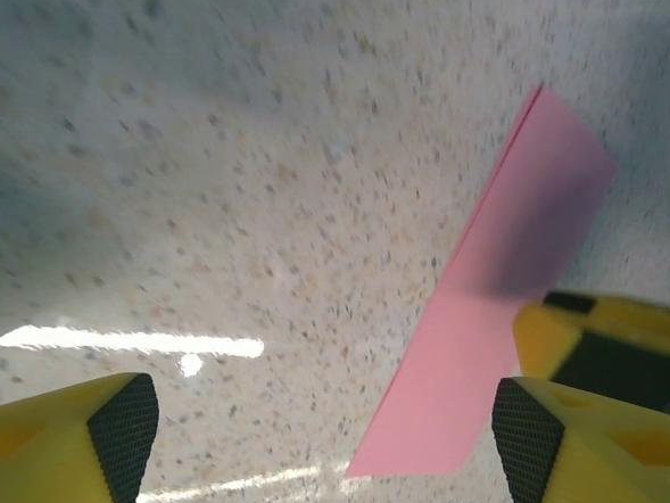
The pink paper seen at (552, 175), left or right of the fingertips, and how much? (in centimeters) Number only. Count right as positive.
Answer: 10.9
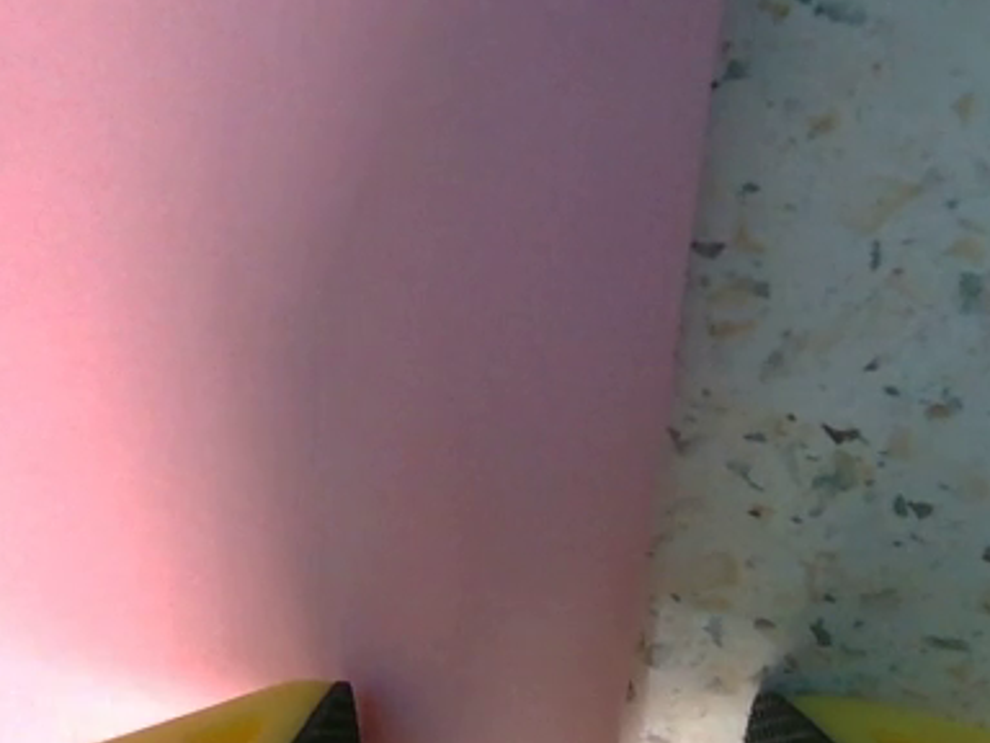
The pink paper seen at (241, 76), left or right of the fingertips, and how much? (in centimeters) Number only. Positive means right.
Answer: -2.7
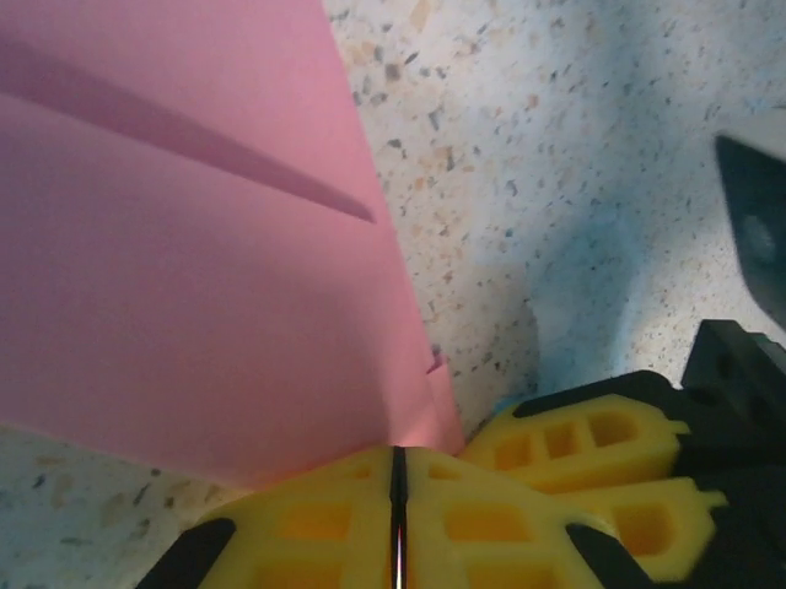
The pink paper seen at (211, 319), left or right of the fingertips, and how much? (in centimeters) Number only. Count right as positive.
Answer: -2.9
